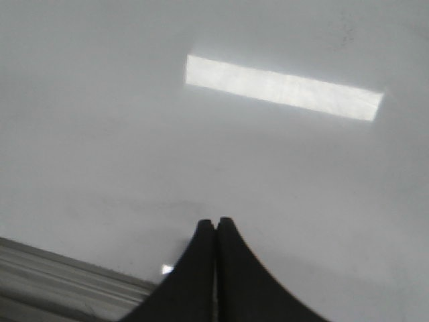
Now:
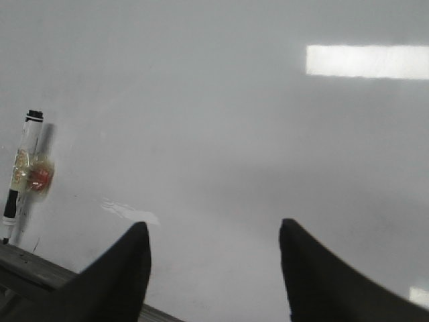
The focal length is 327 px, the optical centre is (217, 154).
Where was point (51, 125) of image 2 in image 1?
out of view
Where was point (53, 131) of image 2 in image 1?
out of view
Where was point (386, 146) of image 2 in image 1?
out of view
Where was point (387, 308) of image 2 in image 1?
on the gripper
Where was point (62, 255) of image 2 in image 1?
out of view
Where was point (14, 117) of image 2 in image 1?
out of view
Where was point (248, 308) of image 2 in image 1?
[44, 182]
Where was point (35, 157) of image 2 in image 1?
out of view
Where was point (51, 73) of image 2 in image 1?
out of view
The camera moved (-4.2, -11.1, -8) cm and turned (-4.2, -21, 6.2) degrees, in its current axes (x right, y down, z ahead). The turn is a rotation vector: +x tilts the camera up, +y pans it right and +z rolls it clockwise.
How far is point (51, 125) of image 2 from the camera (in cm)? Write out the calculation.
Match in image 1: out of view, so can't triangulate
Estimated depth ≈ 33.0 cm
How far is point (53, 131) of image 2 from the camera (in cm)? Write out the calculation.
Match in image 1: out of view, so can't triangulate
Estimated depth ≈ 32.8 cm
